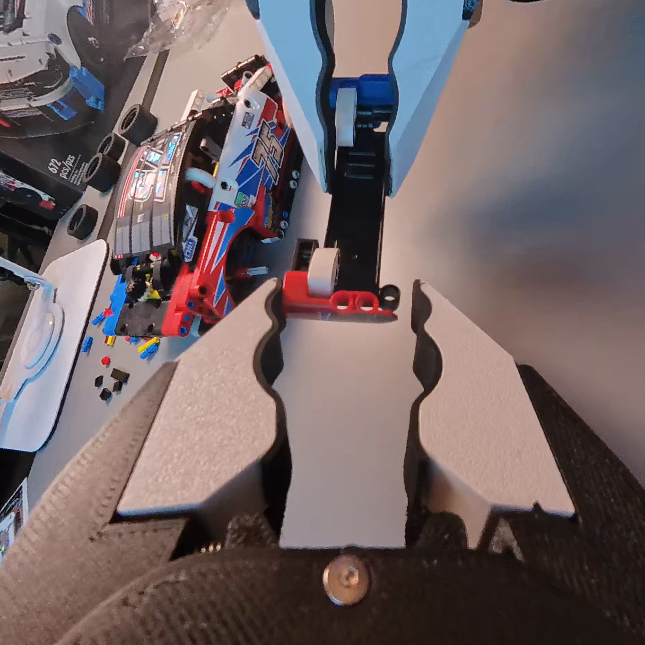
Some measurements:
Which is further into the scene, the partly built car near 210,219 or the spot at 381,387? Answer in a sentence.

Comparing the spot at 381,387 and the partly built car near 210,219, the more distant object is the partly built car near 210,219.

How far off is the partly built car near 210,219 from the spot at 336,268? Answer in a sentence.

The segment joining the spot at 336,268 and the partly built car near 210,219 has a length of 13.3cm.

Which one is less deep in the scene, the spot at 347,2 or the spot at 622,31? Answer in a sentence.

Of the spot at 347,2 and the spot at 622,31, the camera is closer to the spot at 622,31.

If you stretched a string from the spot at 98,500 straight to the spot at 381,387, how long would it be? Answer in a sentence.

distance from the spot at 98,500 to the spot at 381,387 is roughly 13.8cm

which is nearer, the spot at 212,162 or the spot at 169,13
Answer in a sentence.

Between the spot at 212,162 and the spot at 169,13, the lens is nearest to the spot at 212,162.

What's the range from the camera to the spot at 336,268? Answer in a sentence.

By my estimate, the spot at 336,268 is 13.6cm from the camera.

Please tell me the depth of the spot at 98,500 as seen from the camera. Answer in a sentence.

The spot at 98,500 has a depth from the camera of 6.6cm.

How far is it from the spot at 622,31 over to the spot at 347,2? Answer in a sentence.

distance from the spot at 622,31 to the spot at 347,2 is roughly 22.6cm

